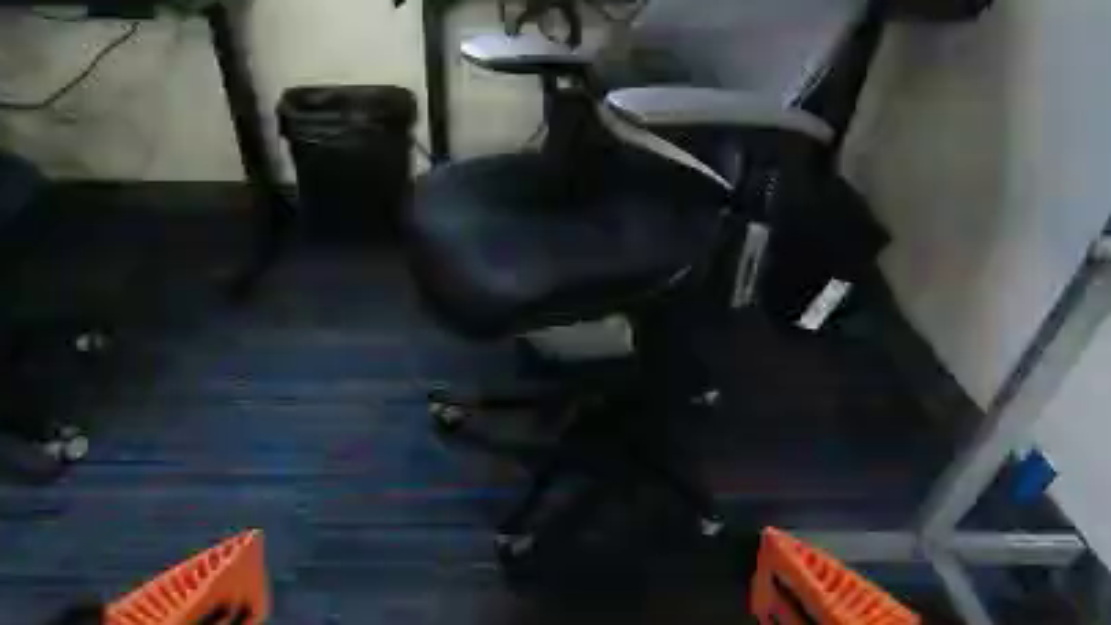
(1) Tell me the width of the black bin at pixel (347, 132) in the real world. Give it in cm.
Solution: 33
